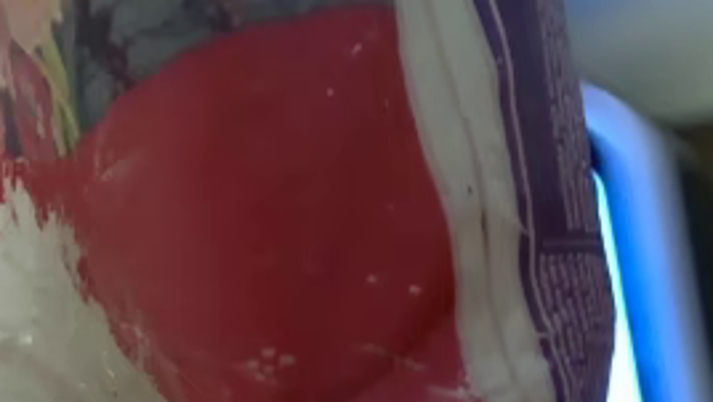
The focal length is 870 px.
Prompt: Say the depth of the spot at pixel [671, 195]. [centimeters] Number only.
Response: 16.7

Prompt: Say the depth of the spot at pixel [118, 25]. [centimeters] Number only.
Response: 7.5

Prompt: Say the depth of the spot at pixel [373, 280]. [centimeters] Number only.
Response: 6.6

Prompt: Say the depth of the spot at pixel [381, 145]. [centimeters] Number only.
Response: 6.9

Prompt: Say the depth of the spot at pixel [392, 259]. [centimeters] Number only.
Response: 6.7

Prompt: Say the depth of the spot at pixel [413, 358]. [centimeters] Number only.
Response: 6.5

